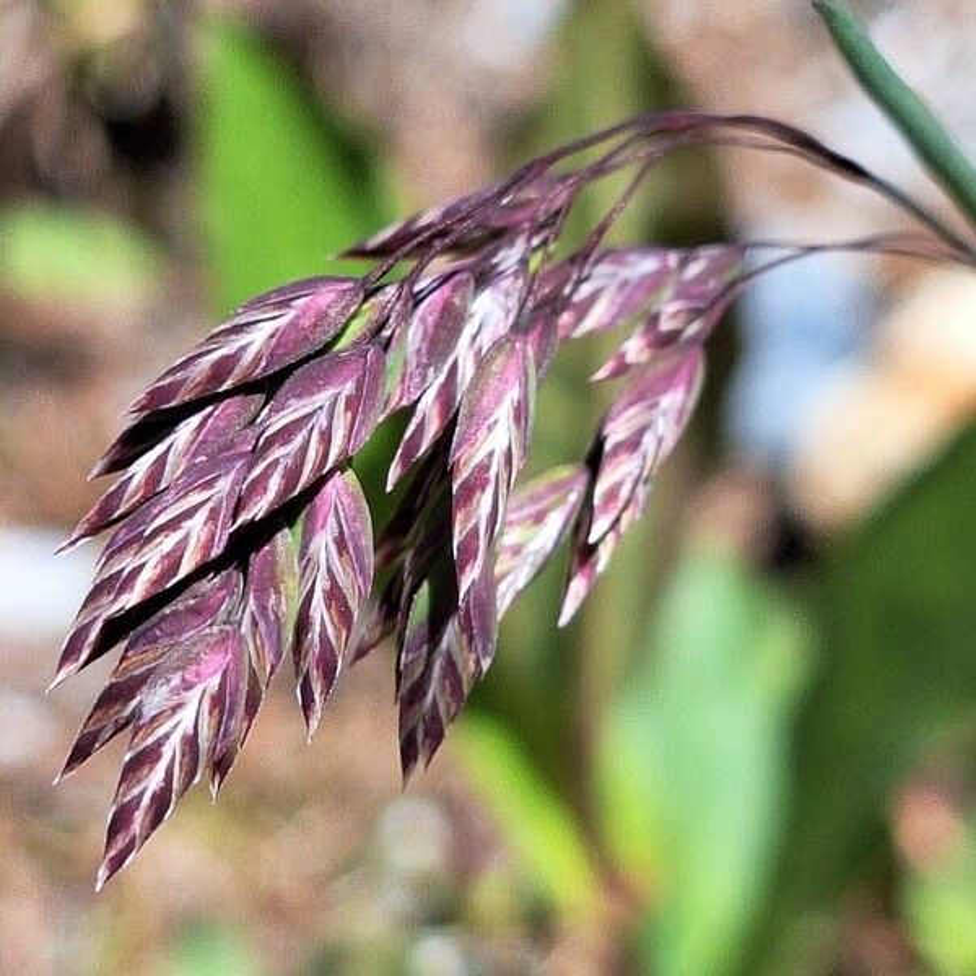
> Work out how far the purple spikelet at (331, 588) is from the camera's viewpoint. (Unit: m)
0.097 meters.
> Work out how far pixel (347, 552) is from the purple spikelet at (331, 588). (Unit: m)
0.002 meters.
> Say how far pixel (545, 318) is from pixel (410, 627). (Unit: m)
0.017 meters.
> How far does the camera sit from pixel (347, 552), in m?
0.098 meters.
